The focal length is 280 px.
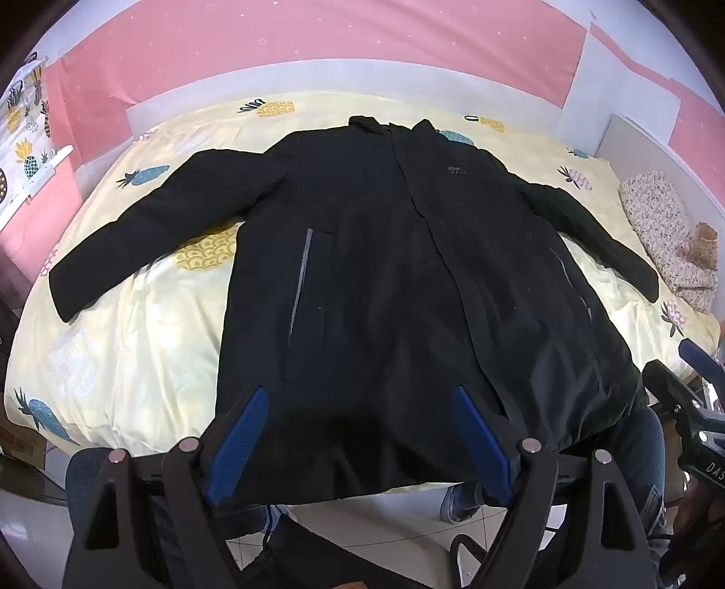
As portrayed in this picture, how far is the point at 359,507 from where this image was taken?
1.659 feet

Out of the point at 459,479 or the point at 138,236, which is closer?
the point at 459,479

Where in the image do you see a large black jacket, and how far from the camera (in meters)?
[385, 271], 0.284 meters

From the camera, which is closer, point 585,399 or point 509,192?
point 585,399

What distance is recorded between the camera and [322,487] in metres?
0.18

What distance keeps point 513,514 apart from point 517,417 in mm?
173

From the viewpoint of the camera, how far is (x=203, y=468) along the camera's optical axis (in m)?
0.06

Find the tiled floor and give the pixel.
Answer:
[407, 511]

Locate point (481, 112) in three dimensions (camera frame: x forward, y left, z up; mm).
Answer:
(759, -453, 729)

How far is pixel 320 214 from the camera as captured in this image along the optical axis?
336 millimetres

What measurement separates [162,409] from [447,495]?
57.0 centimetres

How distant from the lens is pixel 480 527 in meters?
0.47

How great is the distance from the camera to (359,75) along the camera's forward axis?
26.01 inches

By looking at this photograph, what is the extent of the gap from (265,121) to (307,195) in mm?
467

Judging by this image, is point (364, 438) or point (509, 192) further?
point (509, 192)

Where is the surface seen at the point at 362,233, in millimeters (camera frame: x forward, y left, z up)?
(317, -5, 90)

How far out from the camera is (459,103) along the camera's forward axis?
74.0 cm

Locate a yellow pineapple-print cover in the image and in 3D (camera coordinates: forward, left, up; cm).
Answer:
(136,344), at (23.5, 24.7, -3.8)

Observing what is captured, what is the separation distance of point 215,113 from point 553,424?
3.467 ft

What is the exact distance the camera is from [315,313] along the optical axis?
0.858 ft
